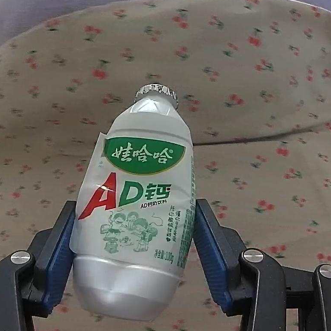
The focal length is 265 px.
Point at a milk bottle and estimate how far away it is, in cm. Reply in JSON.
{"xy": [135, 207], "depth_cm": 10.1}
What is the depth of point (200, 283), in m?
0.185
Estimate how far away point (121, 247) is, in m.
0.091
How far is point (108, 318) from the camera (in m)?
0.179
